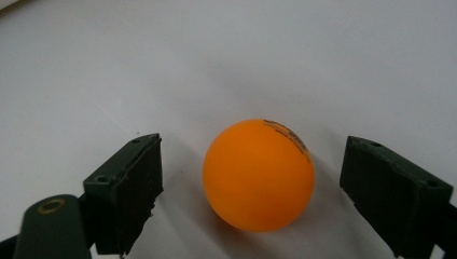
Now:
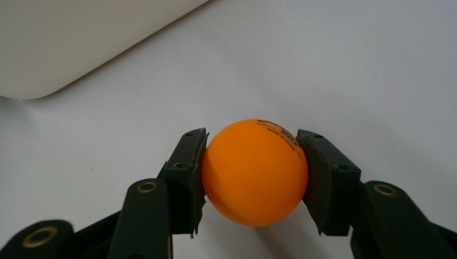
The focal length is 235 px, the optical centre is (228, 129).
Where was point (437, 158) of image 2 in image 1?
[330, 122]
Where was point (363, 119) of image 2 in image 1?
[257, 88]
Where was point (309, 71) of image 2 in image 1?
[201, 42]
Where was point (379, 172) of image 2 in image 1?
hidden
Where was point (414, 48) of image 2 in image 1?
[309, 12]
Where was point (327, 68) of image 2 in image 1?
[220, 38]
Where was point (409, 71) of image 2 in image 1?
[304, 36]
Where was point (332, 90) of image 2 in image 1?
[225, 60]
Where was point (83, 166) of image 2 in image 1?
out of view
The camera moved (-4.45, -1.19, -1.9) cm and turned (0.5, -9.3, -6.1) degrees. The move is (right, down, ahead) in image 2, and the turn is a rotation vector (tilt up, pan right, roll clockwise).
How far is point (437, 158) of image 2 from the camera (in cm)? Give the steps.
Same point in image 1: (330, 122)
Lens distortion: small
With the camera's turn undone = (330, 122) rotated by (-0.5, 9.3, 6.1) degrees = (379, 138)
Parallax in x = 379 - 437 = -58 px
Pixels from centre = 379 - 228 = 151 px
Depth = (focal length * move right - pixels from centre * move ahead) / parallax = (235 * (-4.45) - 151 * (-1.9)) / (-58) = (-1045.75 - (-286.9)) / (-58) = -758.85 / (-58) = 13.1 cm
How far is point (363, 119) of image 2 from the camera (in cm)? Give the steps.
Same point in image 1: (257, 88)
Lens distortion: small
With the camera's turn undone = (257, 88) rotated by (-0.5, 9.3, 6.1) degrees = (301, 94)
Parallax in x = 301 - 363 = -62 px
Pixels from centre = 301 - 228 = 73 px
Depth = (focal length * move right - pixels from centre * move ahead) / parallax = (235 * (-4.45) - 73 * (-1.9)) / (-62) = (-1045.75 - (-138.7)) / (-62) = -907.05 / (-62) = 14.6 cm
